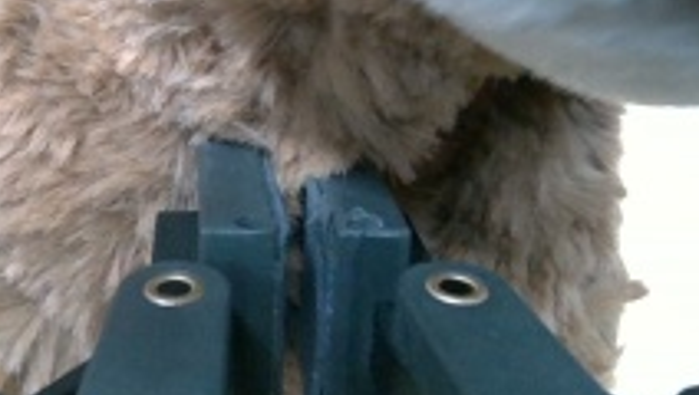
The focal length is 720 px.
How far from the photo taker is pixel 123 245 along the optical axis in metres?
0.107

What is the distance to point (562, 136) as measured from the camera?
0.391ft

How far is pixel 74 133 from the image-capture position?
0.100 metres

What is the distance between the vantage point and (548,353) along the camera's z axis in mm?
68

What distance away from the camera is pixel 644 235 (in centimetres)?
24.9

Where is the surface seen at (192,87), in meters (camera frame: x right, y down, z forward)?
(-0.022, -0.015, 0.098)

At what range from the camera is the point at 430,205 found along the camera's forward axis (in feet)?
0.410

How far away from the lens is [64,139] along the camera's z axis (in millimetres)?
100

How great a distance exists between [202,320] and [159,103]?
0.140 feet

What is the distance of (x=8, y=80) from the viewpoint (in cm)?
9.6

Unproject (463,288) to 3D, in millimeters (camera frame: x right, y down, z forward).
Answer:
(11, 9, 78)

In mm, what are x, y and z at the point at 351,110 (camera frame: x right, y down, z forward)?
(0, -12, 97)

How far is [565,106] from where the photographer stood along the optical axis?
0.390 feet
